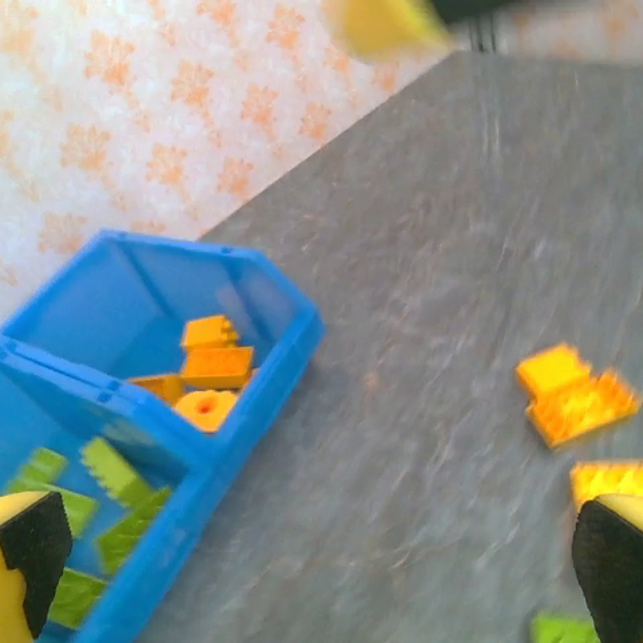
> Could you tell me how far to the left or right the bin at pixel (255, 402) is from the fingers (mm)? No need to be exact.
Left 50 mm
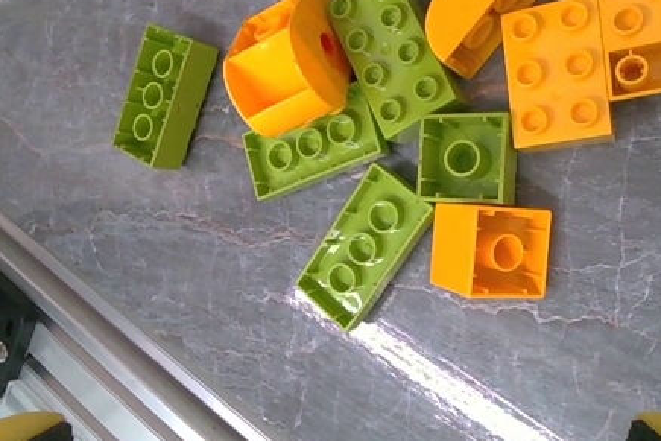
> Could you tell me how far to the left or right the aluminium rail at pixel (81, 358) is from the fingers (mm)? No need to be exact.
Left 154 mm
